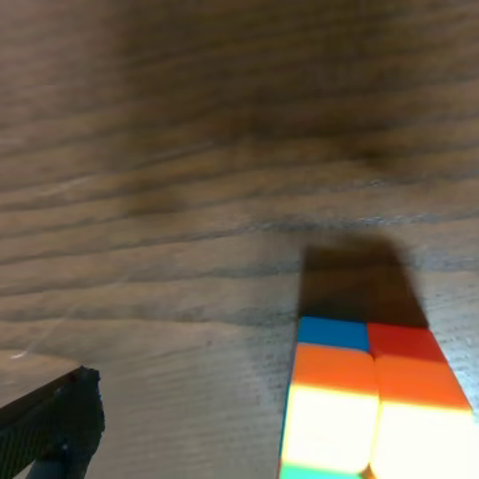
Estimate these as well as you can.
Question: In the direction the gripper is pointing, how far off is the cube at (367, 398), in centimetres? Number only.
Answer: 1.3

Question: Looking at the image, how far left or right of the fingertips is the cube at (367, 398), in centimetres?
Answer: 1.8 to the right

